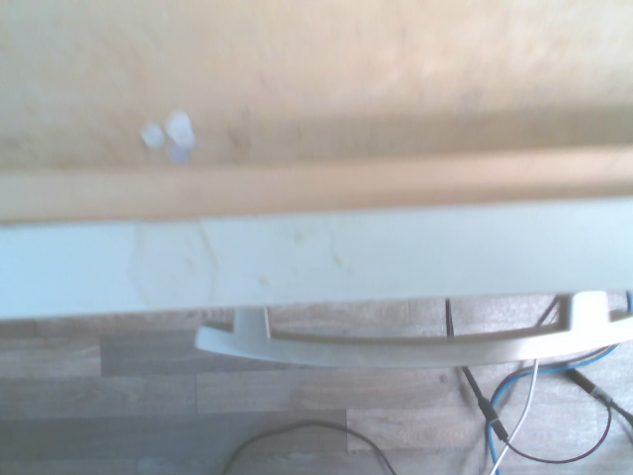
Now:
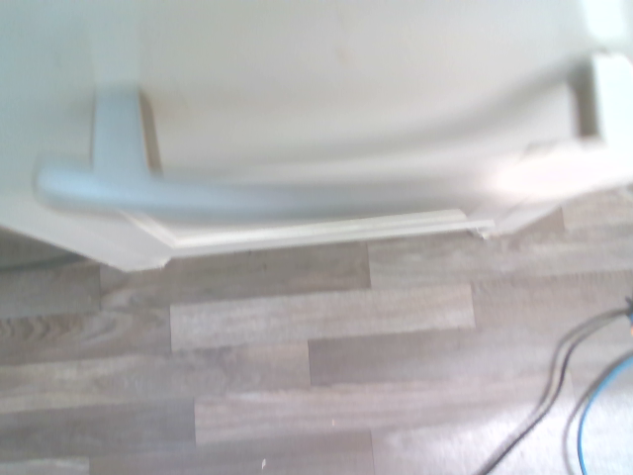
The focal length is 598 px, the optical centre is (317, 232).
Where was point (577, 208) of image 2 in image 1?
out of view
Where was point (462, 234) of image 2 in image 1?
out of view
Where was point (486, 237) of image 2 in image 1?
out of view
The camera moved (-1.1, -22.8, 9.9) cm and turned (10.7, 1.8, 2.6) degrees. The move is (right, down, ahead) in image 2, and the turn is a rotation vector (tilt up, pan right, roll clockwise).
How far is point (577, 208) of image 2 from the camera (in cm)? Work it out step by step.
Match in image 1: out of view, so can't triangulate
Depth by eye: about 95.7 cm
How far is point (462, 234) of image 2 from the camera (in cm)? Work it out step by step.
Match in image 1: out of view, so can't triangulate
Depth by eye: about 94.7 cm
